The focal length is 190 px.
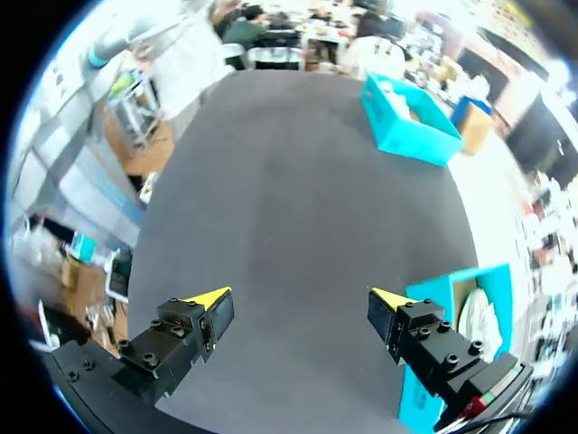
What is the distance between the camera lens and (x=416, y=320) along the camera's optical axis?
6.3 centimetres

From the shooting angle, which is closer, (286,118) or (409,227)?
(409,227)

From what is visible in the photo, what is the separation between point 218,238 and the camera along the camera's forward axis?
1.224 ft

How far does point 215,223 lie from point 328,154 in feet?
1.12

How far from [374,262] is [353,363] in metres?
0.22

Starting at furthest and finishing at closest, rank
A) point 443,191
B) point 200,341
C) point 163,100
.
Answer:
1. point 163,100
2. point 443,191
3. point 200,341

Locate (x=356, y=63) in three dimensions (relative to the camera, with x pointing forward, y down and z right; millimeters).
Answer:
(865, -1014, 348)

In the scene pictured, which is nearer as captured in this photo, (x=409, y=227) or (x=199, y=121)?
(x=409, y=227)

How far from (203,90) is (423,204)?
107.2cm

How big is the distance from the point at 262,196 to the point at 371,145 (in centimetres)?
37.6

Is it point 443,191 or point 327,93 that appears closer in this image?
point 443,191

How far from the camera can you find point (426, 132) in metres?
0.42

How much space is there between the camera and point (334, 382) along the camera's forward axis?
27.1 centimetres

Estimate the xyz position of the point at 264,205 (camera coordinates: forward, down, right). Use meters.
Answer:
(0.413, -0.037, -0.083)

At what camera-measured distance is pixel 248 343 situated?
29.5 centimetres

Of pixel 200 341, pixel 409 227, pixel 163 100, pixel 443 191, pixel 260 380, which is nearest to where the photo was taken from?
pixel 200 341

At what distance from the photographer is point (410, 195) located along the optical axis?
0.47m

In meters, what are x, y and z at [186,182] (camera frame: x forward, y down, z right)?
(0.424, -0.105, -0.301)

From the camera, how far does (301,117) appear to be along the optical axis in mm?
561

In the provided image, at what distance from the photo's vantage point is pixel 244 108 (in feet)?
1.86

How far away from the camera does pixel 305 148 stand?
49.6 centimetres

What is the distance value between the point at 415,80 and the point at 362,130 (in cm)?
388.0

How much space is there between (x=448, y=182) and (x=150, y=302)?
93.9cm
